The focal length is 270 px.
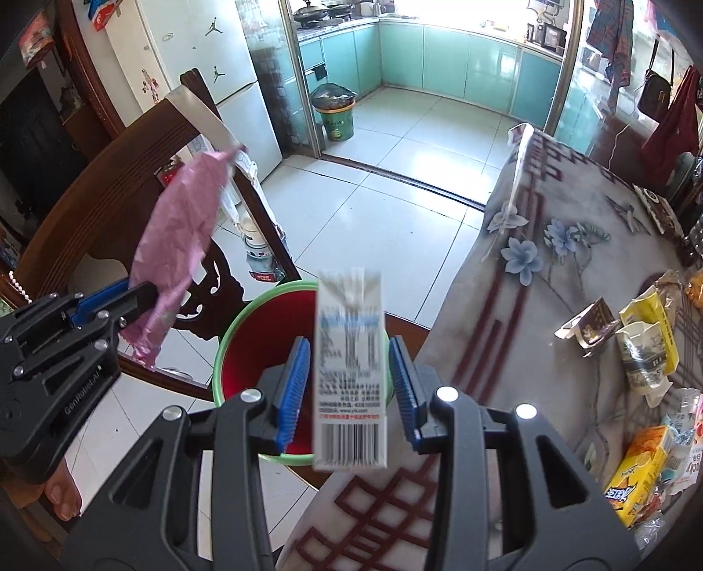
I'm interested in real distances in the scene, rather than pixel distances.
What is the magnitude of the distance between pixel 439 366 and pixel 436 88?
263.5 cm

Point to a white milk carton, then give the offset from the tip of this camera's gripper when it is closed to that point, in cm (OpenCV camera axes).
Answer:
[352, 395], offset (0.0, 0.6, -4.1)

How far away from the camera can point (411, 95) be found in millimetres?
2072

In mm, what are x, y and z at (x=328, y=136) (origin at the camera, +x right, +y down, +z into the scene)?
(-151, -963, 1703)

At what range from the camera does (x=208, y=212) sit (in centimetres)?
15.1

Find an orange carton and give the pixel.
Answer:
(637, 475)

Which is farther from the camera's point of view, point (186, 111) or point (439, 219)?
point (439, 219)

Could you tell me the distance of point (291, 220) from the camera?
1366 millimetres

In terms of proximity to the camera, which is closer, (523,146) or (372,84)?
(523,146)

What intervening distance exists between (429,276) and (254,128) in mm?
1233

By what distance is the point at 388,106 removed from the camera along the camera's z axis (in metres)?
1.958

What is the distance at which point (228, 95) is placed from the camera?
104.1 centimetres

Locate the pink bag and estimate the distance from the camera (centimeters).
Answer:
[180,229], 14.5 centimeters

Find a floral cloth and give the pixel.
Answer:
[593, 220]

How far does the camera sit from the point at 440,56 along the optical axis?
167.8 centimetres

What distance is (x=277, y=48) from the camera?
1.047 metres

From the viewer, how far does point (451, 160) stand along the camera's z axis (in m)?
1.494

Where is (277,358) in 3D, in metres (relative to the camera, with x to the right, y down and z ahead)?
(-0.130, 0.147, 0.453)

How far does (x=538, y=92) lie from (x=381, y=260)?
1980 mm

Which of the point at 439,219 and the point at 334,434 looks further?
the point at 439,219

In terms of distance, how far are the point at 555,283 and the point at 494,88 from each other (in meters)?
2.349
